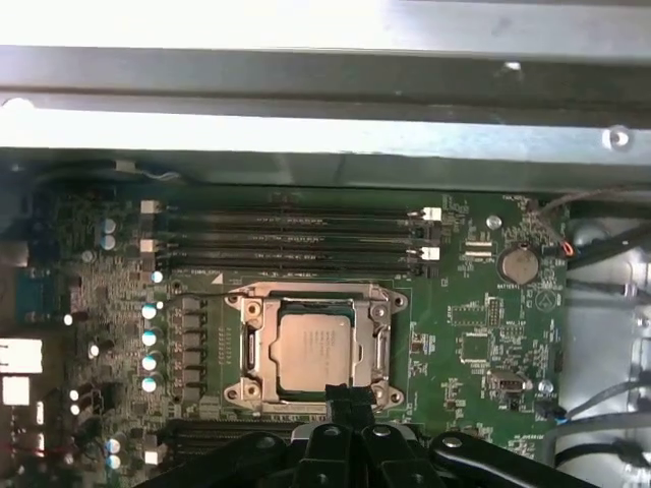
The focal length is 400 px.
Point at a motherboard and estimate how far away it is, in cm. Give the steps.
Pixel: (214, 304)
Edges: (66, 340), (562, 305)
Size in pixels = sqrt((562 - 66)^2 + (340 - 305)^2) = 497 px
Physical size ≈ 28.6 cm
Depth = focal length * physical size / size in pixels = 400 * 28.6 / 497 = 23.0 cm
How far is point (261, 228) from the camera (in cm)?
22.7
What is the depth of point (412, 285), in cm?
23.0
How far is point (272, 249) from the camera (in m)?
0.227
